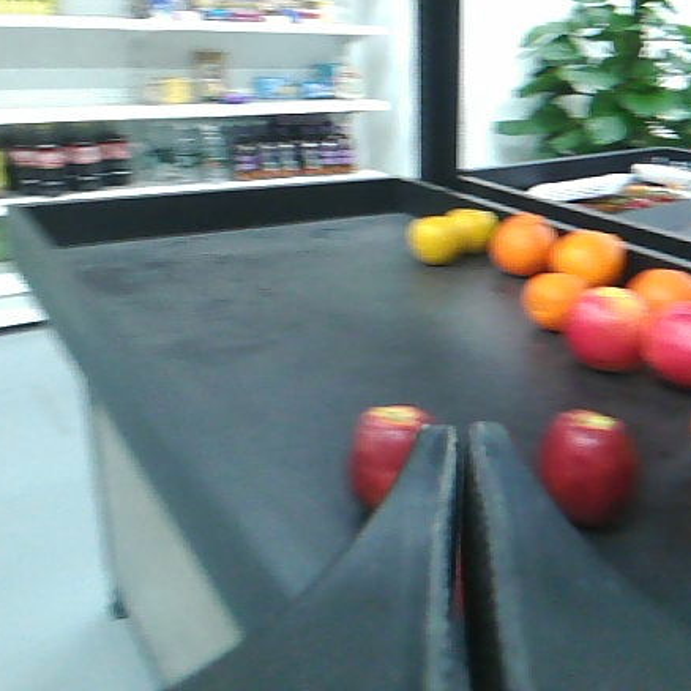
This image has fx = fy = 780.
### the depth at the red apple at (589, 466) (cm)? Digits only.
58.3

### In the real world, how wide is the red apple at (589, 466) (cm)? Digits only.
8.0

